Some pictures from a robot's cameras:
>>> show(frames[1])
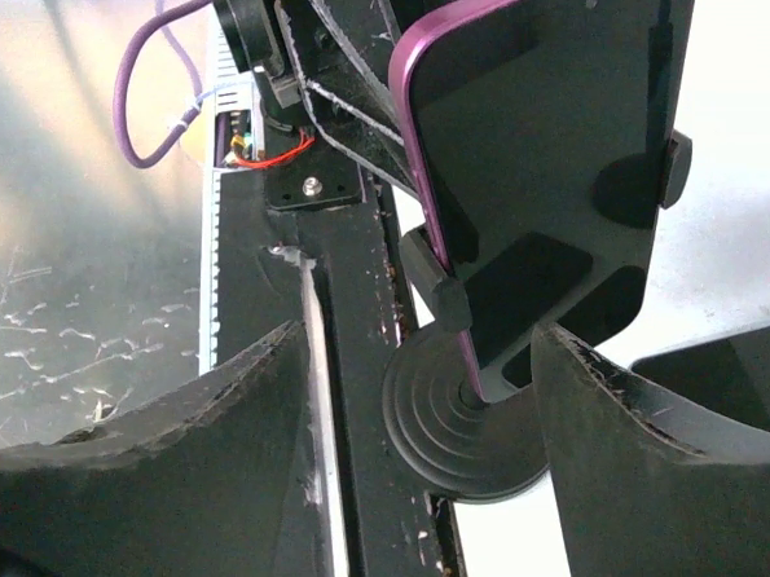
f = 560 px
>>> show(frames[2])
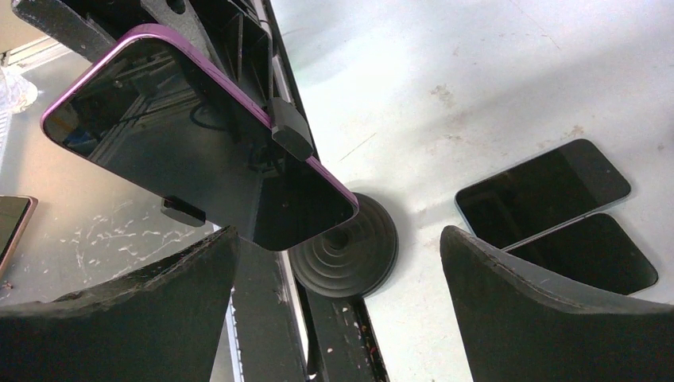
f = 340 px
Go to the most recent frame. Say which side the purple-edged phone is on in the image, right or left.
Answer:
left
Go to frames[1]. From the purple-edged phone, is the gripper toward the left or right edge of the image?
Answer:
left
